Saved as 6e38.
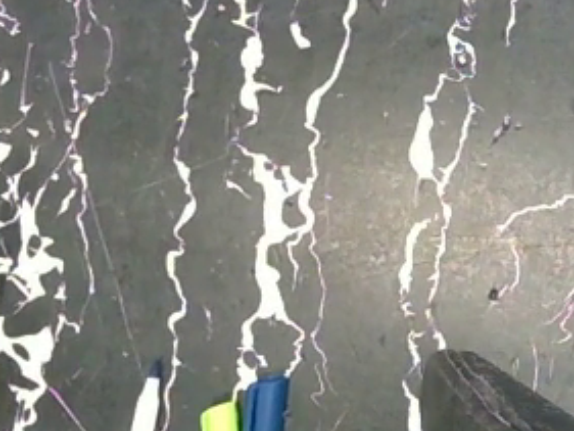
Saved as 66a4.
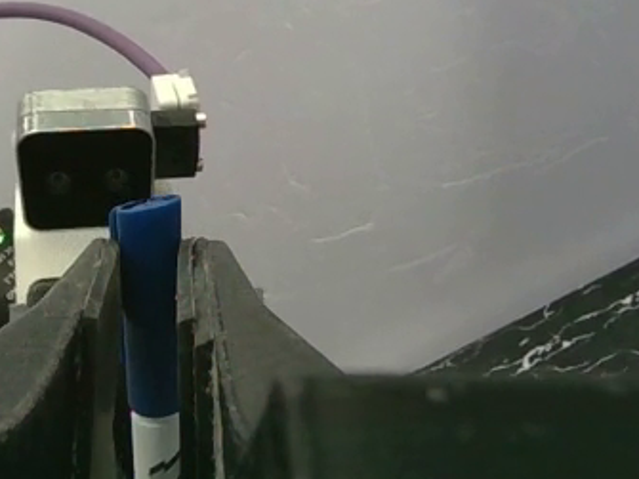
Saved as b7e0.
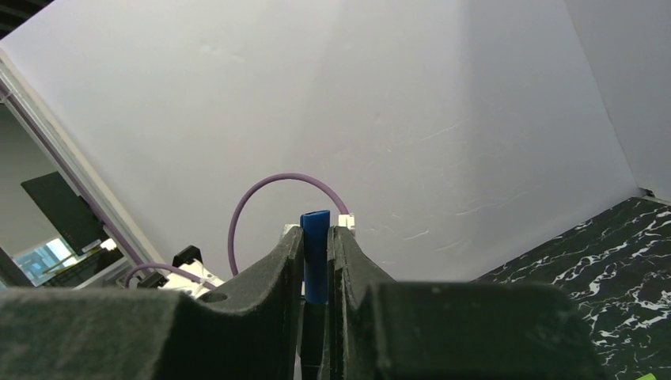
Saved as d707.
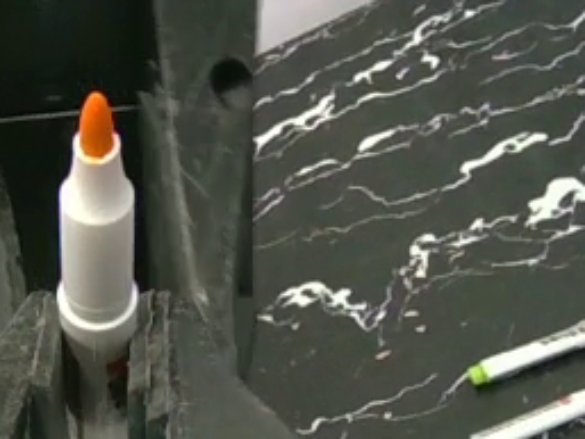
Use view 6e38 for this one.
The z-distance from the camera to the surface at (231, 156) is 345 millimeters.
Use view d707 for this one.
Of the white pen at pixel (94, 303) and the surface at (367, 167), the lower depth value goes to the white pen at pixel (94, 303).
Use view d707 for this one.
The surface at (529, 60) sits 645 millimeters from the camera.
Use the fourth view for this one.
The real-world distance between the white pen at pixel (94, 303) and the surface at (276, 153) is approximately 545 millimeters.
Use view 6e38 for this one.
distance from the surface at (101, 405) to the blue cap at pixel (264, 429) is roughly 68 millimeters
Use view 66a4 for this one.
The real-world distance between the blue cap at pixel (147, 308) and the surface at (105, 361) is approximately 36 millimeters.
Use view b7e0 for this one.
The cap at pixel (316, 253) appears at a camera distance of 149 millimeters.
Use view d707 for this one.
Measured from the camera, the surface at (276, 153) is 665 millimeters away.
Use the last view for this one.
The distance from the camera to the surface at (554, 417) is 463 millimeters.
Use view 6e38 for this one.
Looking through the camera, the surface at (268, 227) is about 339 millimeters away.
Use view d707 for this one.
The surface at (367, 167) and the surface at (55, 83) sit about 443 millimeters from each other.
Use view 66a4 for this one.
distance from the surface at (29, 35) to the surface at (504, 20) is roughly 422 millimeters
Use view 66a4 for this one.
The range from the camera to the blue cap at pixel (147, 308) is 143 millimeters.
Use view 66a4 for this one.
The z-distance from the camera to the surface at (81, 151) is 240 millimeters.
